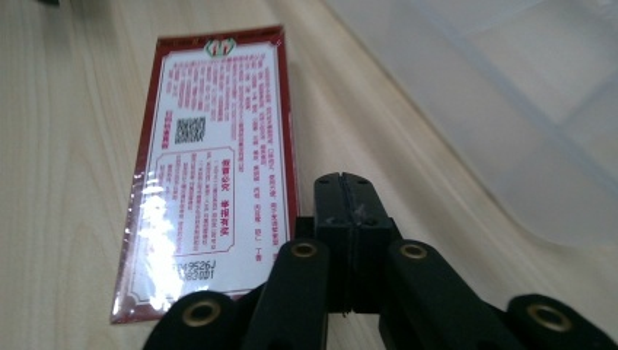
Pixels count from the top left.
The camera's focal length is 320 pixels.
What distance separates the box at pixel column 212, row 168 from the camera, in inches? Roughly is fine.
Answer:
The range from the camera to the box at pixel column 212, row 168 is 4 inches.
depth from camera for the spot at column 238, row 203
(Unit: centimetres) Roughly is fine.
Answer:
The estimated depth of the spot at column 238, row 203 from the camera is 11 centimetres.
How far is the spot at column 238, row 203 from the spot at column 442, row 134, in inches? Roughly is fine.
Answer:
The 3D distance between the spot at column 238, row 203 and the spot at column 442, row 134 comes to 4 inches.
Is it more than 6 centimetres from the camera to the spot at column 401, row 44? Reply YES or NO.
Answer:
YES
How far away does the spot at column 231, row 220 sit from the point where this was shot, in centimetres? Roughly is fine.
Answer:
In this image, the depth of the spot at column 231, row 220 is roughly 10 centimetres.
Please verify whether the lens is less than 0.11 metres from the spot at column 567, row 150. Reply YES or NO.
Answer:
YES
